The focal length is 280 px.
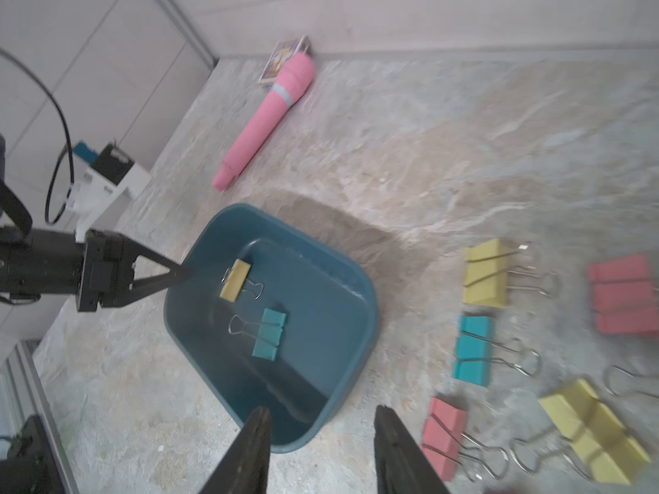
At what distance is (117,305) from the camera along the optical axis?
0.272 meters

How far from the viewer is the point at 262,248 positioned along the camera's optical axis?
378mm

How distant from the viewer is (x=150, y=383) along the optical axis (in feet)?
1.248

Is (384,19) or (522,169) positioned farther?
(384,19)

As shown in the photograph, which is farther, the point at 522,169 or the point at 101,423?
the point at 101,423

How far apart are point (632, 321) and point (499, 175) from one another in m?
0.152

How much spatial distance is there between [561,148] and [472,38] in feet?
0.642

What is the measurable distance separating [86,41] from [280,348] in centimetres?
67.9

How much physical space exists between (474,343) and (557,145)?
7.80 inches

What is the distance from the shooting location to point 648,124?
0.828ft

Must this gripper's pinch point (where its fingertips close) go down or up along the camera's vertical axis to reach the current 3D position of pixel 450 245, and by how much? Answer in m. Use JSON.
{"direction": "up", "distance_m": 0.055}

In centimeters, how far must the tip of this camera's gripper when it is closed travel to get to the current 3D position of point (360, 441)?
19.4

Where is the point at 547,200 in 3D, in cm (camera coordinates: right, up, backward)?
(19.9, 3.9, -26.2)

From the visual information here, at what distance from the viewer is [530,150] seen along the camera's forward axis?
0.935 ft

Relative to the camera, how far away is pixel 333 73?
0.462 metres

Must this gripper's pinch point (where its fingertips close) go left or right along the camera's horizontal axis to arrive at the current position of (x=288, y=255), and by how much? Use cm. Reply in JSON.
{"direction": "left", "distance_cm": 5.2}

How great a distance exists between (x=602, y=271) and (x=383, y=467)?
0.790 feet

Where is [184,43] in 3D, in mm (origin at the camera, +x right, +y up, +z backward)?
(-344, 448, -671)

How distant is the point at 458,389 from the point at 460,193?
0.588 ft

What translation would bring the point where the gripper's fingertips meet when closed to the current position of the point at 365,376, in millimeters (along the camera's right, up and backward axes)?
(37, -63, -175)

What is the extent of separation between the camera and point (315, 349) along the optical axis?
0.296 metres

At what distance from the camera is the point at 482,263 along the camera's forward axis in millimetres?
246

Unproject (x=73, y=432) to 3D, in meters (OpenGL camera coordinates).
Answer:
(-0.403, -0.271, -0.408)

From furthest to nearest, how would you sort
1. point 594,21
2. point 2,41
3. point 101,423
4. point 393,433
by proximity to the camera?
point 2,41 → point 101,423 → point 594,21 → point 393,433

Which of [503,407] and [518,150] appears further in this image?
[518,150]

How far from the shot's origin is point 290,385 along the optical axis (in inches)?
11.48

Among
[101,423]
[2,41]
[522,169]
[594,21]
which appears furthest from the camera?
[2,41]
